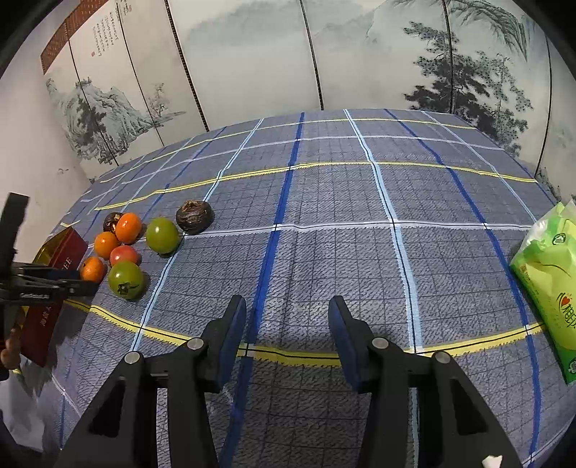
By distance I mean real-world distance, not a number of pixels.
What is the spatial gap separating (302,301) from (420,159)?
250 millimetres

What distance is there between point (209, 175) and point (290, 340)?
0.280 meters

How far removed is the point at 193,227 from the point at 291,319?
138mm

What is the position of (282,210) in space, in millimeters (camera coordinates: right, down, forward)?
(-4, -33, 215)

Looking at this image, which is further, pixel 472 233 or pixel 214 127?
pixel 214 127

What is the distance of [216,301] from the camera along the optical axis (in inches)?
6.20

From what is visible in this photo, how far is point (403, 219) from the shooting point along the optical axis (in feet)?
0.575

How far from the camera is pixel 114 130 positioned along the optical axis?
997mm

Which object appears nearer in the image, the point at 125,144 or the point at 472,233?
the point at 472,233

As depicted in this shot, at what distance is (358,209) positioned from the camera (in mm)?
197

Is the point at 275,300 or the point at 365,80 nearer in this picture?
the point at 275,300

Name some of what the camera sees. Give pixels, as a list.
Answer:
- green packet (550, 281)
- tin (67, 252)
- painted folding screen (252, 54)

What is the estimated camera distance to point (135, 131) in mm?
1023

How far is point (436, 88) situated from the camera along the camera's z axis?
482 millimetres

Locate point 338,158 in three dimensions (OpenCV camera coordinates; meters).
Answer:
(0.069, -0.114, 0.273)

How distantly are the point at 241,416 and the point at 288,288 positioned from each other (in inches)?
3.62

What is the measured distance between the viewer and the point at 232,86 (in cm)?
69.0

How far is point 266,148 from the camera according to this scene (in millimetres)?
344
